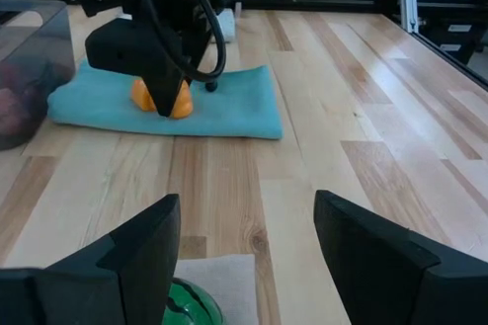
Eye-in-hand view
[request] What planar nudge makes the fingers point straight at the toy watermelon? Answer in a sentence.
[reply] Shift it 1.9 centimetres left and 4.4 centimetres down.
